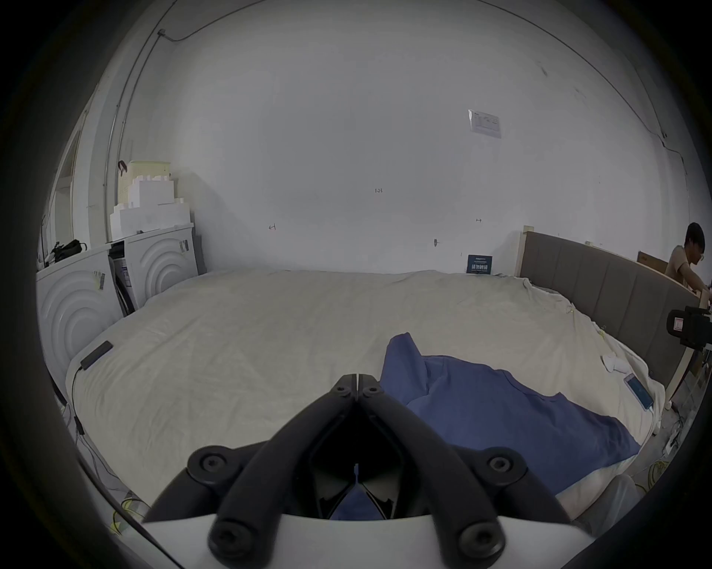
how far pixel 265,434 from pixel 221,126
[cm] 169.5 cm
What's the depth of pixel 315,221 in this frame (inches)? 45.8 in
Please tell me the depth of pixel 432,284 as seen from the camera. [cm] 93.9 cm
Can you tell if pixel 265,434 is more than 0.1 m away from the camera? Yes
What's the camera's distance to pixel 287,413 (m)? 0.314 m
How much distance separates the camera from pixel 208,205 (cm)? 115.9 cm
